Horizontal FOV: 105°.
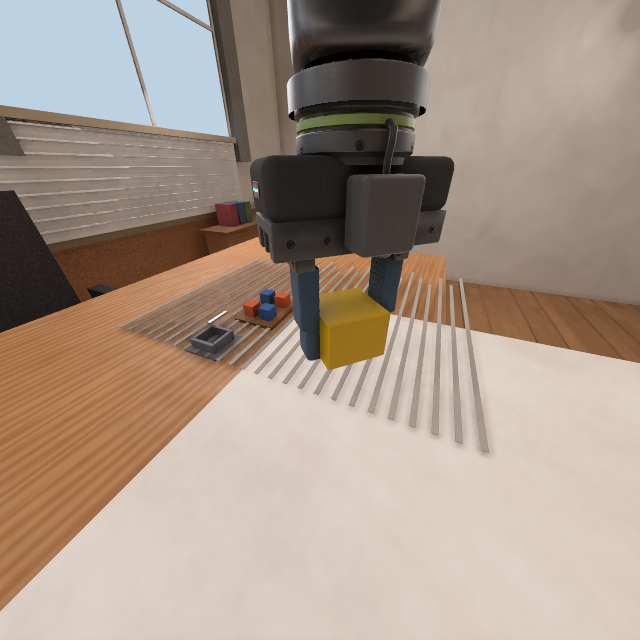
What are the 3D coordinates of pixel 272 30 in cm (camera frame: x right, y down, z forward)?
(-47.8, -291.6, 243.9)

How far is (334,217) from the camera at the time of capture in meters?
0.128

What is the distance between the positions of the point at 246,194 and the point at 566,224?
3150mm

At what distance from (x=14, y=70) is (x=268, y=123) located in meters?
2.096

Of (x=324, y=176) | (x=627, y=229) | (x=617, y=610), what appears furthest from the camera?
(x=627, y=229)

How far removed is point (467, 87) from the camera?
2099 mm

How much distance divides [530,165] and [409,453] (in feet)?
9.712

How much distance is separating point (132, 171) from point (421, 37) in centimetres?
201.7

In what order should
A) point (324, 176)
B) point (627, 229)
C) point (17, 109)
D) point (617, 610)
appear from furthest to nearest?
point (627, 229)
point (17, 109)
point (617, 610)
point (324, 176)

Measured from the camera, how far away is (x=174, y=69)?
1639 millimetres

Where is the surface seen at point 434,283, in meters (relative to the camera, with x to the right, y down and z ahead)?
(0.482, -0.154, 1.019)

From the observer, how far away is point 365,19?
0.285 feet

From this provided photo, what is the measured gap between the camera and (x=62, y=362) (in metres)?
0.623

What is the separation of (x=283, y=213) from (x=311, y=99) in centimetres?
4.7

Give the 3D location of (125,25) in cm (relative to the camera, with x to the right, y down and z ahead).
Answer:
(-108.9, -164.8, 135.5)

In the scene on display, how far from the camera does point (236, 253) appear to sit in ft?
4.647

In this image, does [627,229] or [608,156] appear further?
[627,229]

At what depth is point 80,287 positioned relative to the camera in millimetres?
1428

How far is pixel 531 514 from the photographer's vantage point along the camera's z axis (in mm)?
338

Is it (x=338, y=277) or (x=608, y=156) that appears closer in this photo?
(x=338, y=277)

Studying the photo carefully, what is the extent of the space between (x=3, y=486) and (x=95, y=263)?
1520 millimetres

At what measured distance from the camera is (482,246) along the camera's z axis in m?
2.622

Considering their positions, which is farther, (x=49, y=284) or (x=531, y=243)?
(x=531, y=243)
